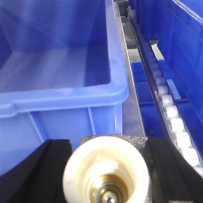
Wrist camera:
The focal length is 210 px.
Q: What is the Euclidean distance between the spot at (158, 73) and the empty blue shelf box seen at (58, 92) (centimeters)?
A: 36 centimeters
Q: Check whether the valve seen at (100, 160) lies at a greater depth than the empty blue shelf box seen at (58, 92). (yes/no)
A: No
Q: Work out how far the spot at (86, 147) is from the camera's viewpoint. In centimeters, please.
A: 10 centimeters
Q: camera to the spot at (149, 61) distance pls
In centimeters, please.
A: 57 centimeters
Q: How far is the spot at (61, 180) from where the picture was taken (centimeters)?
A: 9 centimeters
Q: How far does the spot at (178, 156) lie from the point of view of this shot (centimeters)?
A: 9 centimeters
